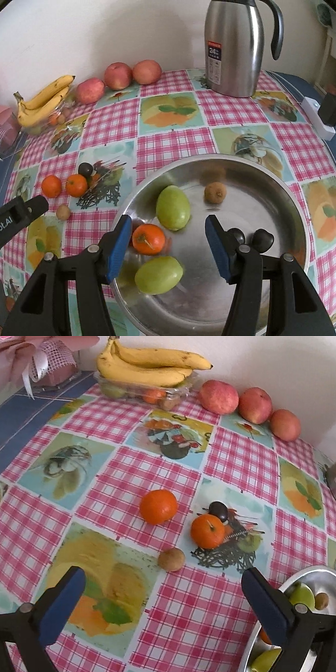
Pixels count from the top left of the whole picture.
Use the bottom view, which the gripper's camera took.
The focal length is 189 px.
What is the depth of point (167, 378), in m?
0.27
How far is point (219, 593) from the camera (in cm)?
18.6
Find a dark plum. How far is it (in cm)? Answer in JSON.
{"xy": [219, 510], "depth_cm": 21.2}
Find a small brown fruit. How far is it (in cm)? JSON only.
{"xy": [171, 559], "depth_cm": 17.9}
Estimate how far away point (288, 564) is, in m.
0.21
